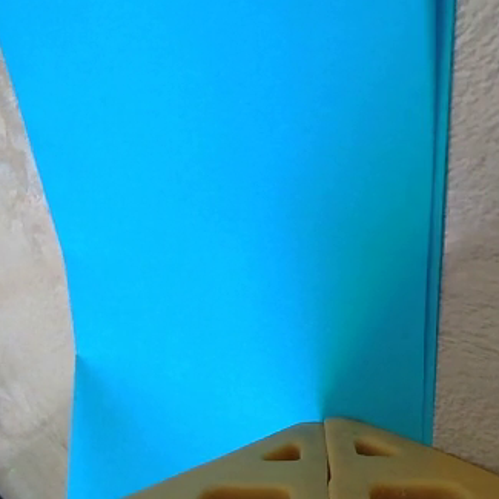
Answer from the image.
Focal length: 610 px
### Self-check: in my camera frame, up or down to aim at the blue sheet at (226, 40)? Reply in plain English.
Direction: up.

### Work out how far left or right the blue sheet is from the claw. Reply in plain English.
0.014 metres to the left.

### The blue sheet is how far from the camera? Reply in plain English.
Depth: 0.072 metres.

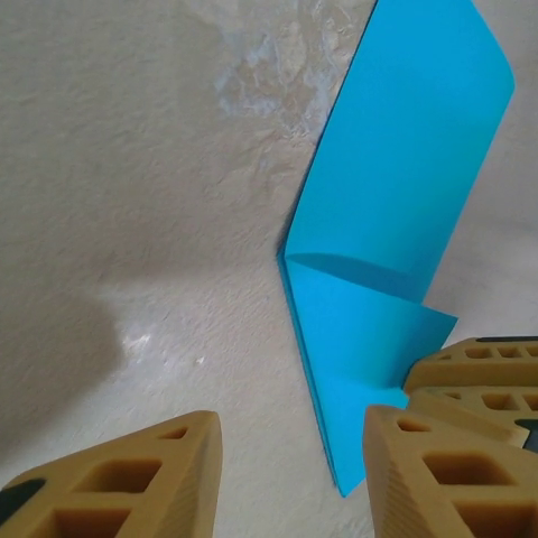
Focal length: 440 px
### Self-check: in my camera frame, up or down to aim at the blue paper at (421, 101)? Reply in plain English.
Direction: up.

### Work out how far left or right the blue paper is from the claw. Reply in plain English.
0.046 metres to the right.

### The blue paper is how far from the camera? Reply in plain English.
Depth: 0.149 metres.

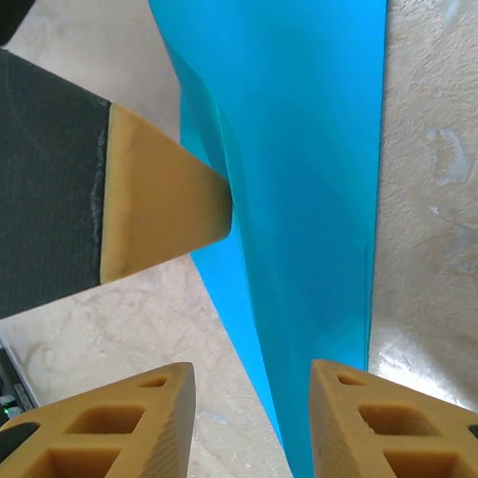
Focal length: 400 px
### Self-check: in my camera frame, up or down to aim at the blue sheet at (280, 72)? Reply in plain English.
Direction: up.

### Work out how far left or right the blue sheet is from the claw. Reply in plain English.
0.008 metres to the right.

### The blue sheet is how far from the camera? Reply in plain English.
Depth: 0.130 metres.

